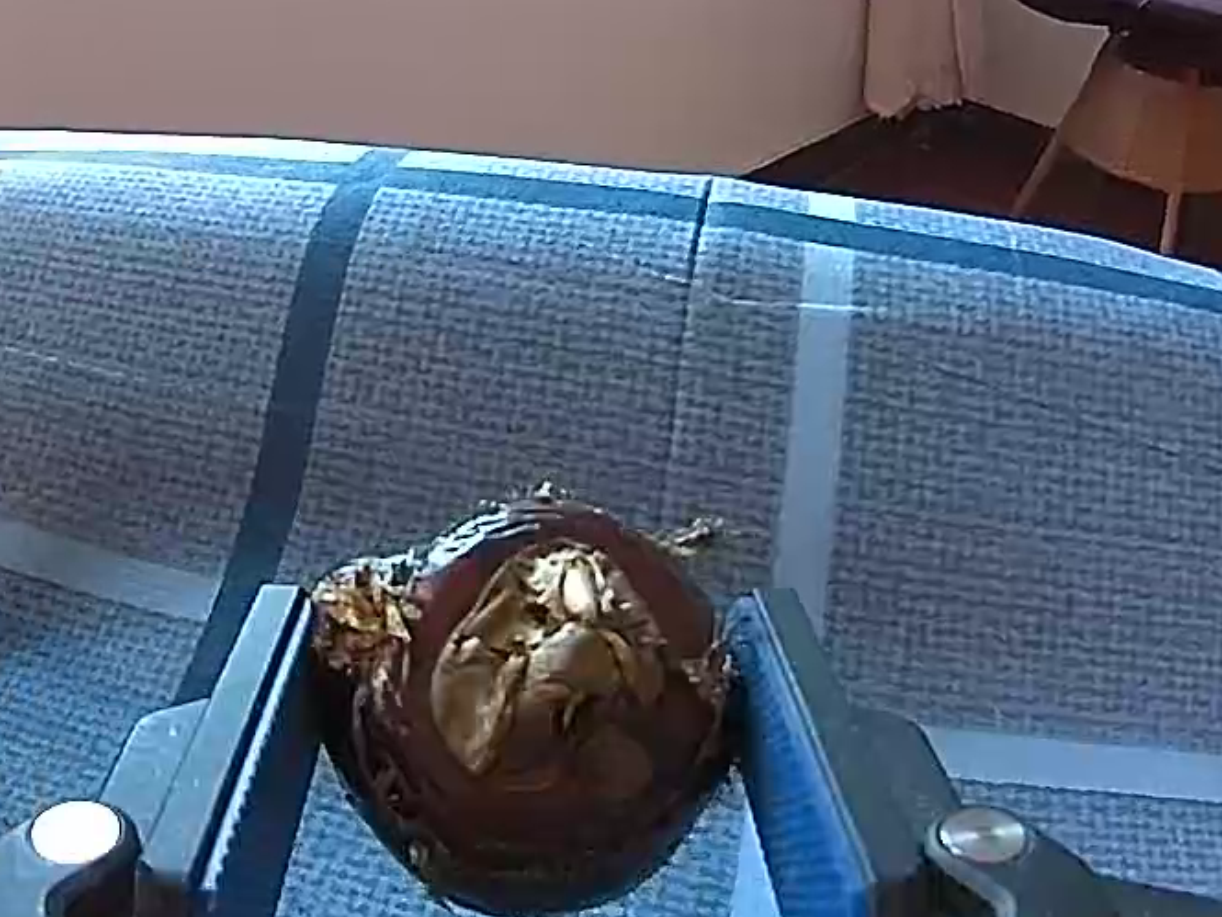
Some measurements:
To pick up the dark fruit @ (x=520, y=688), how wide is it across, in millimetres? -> Roughly 39 millimetres.
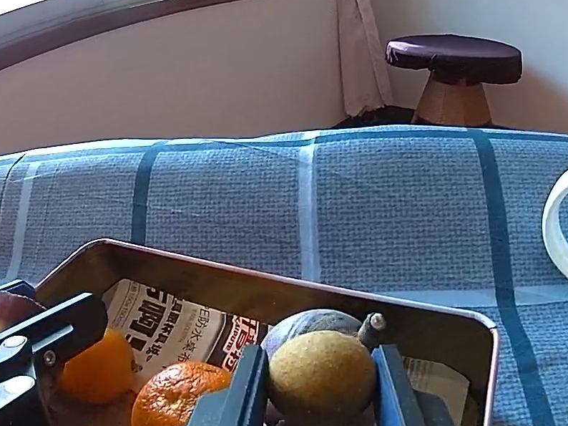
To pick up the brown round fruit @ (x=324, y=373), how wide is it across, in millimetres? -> Roughly 27 millimetres.
